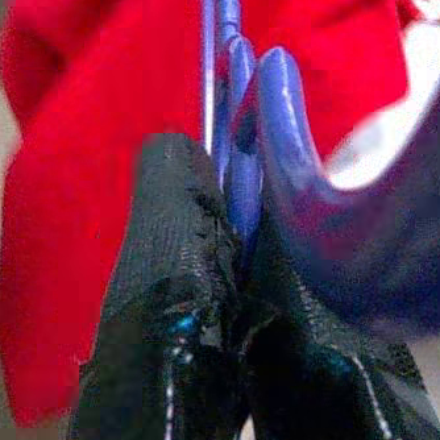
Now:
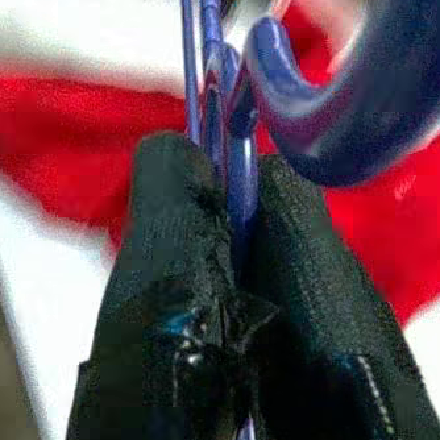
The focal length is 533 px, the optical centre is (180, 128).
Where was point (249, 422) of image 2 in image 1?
on the gripper
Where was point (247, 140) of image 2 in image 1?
on the gripper
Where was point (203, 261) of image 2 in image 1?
on the gripper
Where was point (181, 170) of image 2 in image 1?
on the gripper
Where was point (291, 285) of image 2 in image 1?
on the gripper
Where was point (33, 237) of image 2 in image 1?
hidden
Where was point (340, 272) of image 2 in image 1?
on the gripper
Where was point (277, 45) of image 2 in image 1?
on the gripper
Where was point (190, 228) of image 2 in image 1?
on the gripper
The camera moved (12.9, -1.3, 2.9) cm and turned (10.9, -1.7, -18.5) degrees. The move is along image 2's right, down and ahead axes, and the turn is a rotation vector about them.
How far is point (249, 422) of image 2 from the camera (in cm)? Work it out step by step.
Same point in image 1: it moves with the camera, so can't triangulate
Estimated depth ≈ 6.3 cm
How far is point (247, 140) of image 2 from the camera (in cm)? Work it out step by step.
Same point in image 1: it moves with the camera, so can't triangulate
Estimated depth ≈ 7.9 cm
